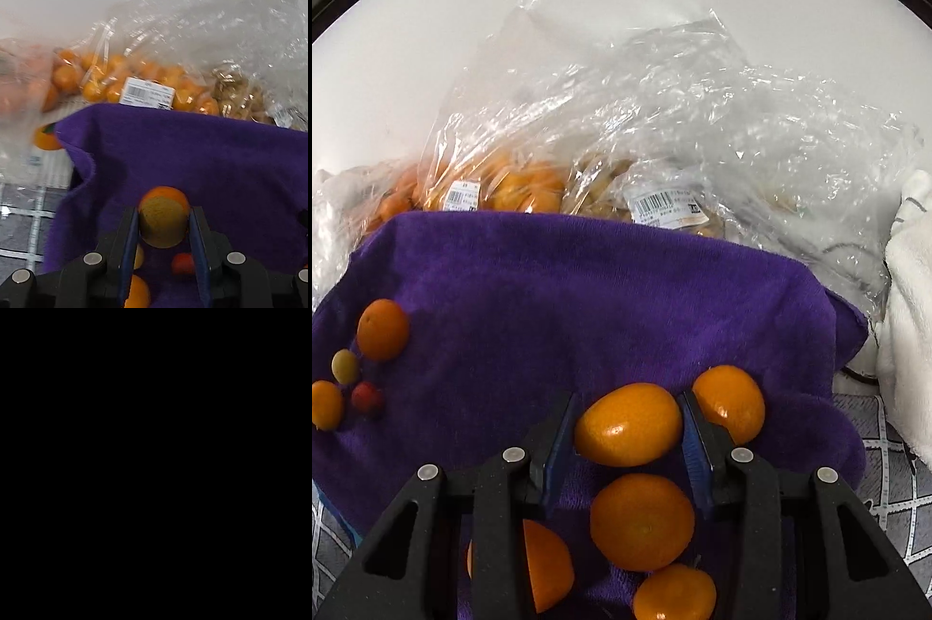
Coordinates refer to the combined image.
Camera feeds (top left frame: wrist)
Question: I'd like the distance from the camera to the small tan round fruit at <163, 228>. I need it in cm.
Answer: Close to 11.3cm.

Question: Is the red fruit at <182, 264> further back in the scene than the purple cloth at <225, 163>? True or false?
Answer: false

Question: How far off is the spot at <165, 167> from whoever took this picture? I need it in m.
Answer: Roughly 0.236m from the viewpoint.

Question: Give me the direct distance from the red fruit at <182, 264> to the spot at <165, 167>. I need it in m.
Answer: Looks like 0.100m.

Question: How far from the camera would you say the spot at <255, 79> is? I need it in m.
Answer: Roughly 0.285m.

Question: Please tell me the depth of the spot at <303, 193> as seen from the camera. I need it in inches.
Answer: Looks like 9.4in.

